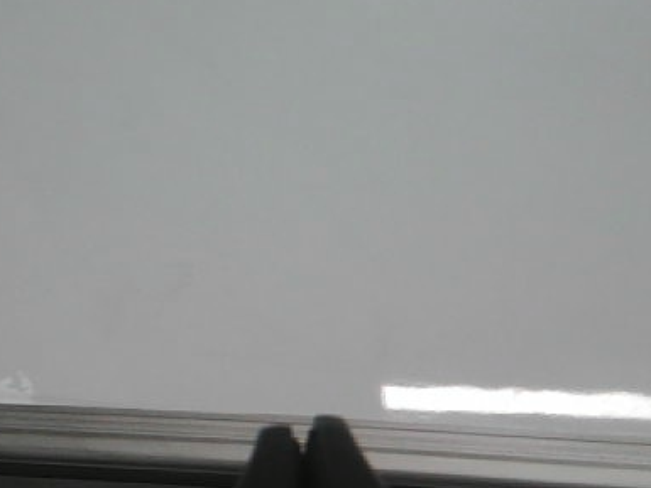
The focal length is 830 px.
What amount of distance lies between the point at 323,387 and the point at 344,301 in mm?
33

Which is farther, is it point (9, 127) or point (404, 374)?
point (9, 127)

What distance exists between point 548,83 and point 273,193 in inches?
4.34

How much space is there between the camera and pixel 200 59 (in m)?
0.334

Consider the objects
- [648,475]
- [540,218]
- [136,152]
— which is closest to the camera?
[648,475]

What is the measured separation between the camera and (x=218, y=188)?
1.059 ft

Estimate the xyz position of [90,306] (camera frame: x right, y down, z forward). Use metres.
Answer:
(-0.092, 0.024, 0.322)

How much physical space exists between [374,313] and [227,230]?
0.065m

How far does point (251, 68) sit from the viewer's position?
0.330m

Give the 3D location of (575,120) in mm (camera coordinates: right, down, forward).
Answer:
(91, -45, 305)

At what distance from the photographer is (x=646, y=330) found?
0.952 ft

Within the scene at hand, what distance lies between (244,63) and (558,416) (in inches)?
7.04

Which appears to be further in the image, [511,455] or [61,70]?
[61,70]

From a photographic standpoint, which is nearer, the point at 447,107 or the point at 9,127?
the point at 447,107

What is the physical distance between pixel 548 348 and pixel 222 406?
12.0 centimetres

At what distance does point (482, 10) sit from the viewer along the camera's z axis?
0.317 metres

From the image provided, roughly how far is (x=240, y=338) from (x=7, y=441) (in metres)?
0.096

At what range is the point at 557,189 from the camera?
0.302m

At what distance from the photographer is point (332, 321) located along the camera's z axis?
12.06 inches

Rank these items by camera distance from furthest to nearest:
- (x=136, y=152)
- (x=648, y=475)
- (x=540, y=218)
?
(x=136, y=152), (x=540, y=218), (x=648, y=475)

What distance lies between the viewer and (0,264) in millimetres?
331

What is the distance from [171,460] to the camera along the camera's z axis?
0.983 ft

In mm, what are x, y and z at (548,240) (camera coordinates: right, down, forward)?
(80, -1, 300)
